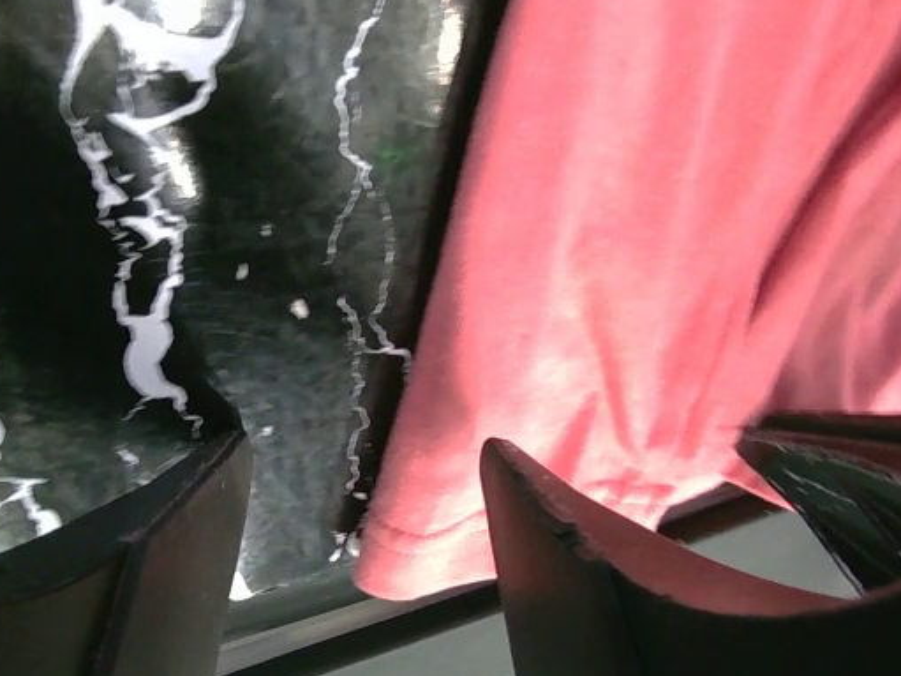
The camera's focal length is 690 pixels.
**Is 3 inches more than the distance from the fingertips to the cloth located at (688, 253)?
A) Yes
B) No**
B) No

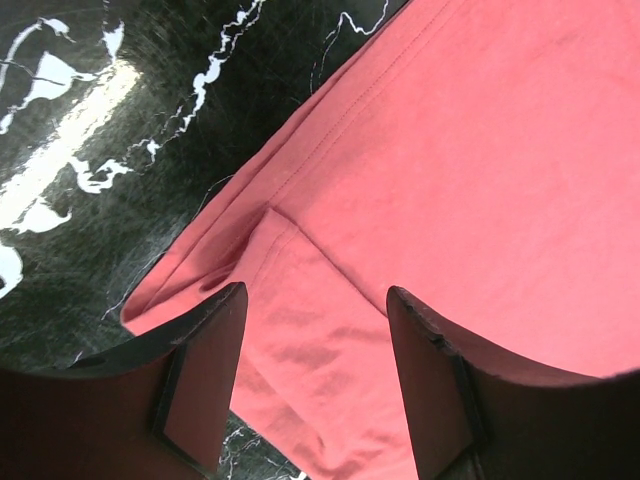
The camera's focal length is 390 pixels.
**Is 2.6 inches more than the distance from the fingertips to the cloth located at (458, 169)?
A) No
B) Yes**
A) No

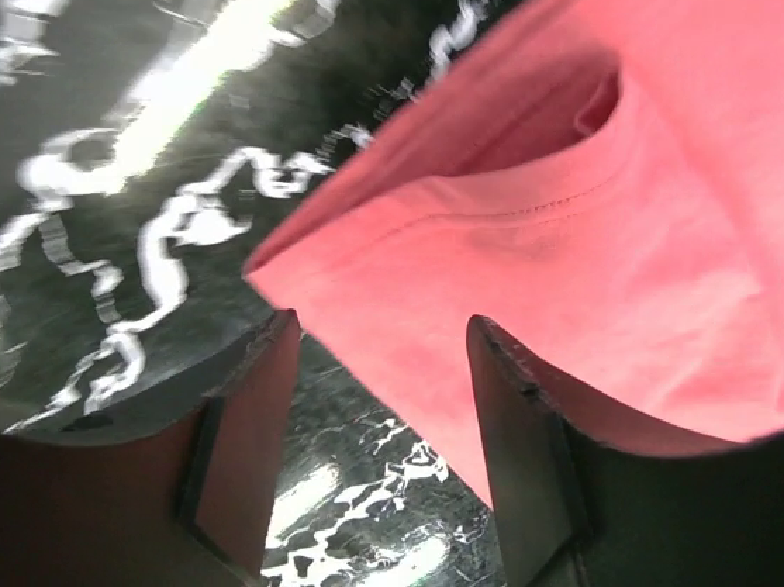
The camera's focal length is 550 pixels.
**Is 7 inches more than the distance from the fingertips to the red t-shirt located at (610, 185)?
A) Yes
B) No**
A) Yes

